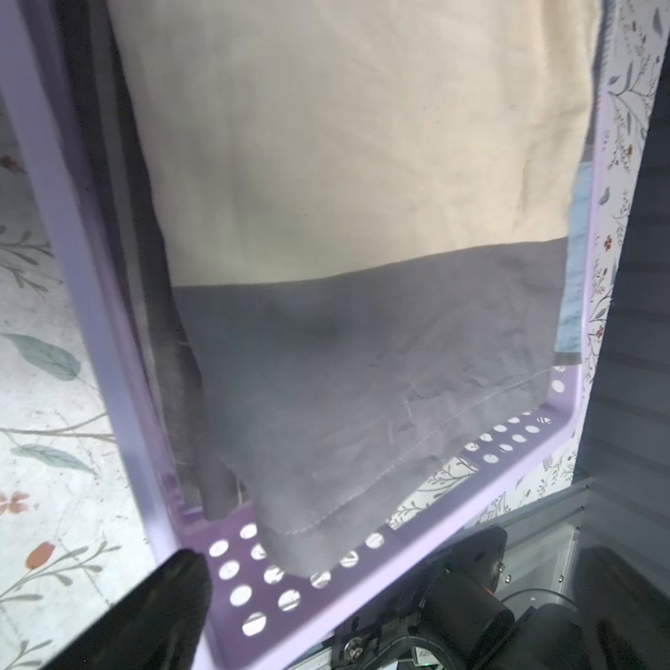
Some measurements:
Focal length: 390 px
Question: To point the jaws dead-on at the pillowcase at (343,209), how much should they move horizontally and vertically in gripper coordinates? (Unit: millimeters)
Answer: It's 14 mm to the left and 68 mm up in the gripper's frame.

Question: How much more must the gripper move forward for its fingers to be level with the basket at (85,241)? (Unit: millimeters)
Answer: 27 mm.

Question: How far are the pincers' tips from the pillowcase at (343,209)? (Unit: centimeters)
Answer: I'd put it at 9.7 cm.

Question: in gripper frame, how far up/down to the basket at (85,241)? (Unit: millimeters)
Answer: For the arm to point straight at the basket at (85,241), its up/down shift in the gripper's own frame is 68 mm up.

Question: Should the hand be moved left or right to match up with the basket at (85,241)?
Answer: Hmm, left.

